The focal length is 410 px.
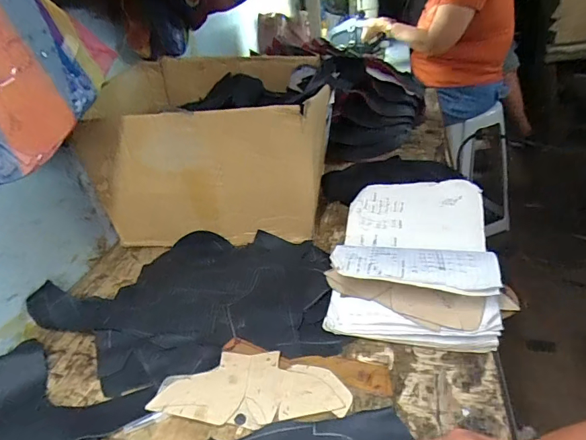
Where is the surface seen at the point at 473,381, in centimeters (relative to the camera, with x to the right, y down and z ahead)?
(19.3, 17.2, 44.3)

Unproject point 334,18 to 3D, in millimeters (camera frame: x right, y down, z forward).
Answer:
(216, -1052, 2161)

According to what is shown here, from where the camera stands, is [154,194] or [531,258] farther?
[531,258]

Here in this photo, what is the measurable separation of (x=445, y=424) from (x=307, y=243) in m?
0.333

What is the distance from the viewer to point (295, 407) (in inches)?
17.23

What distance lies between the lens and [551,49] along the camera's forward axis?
7.414 feet

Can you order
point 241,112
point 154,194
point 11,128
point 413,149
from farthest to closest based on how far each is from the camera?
point 413,149 > point 154,194 > point 241,112 > point 11,128

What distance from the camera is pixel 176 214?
0.674 meters

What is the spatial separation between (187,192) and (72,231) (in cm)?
21.0

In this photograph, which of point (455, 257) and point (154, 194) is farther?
point (154, 194)

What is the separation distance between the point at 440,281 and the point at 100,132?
0.501m

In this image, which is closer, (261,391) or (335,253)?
(261,391)

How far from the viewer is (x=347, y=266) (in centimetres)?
50.2

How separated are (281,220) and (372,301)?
22.3 cm

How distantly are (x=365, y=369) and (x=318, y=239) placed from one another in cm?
26.3

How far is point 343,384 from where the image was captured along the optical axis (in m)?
0.455

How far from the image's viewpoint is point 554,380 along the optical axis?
1270 mm

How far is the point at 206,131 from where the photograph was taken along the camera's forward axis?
1.911ft

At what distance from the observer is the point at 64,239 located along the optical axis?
66.6 centimetres

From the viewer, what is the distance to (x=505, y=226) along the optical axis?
6.007 ft

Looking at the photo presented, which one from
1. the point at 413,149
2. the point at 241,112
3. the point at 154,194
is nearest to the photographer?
the point at 241,112

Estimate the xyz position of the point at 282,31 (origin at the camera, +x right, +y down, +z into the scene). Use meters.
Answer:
(-0.035, -0.635, 1.393)

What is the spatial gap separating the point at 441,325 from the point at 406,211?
0.214m
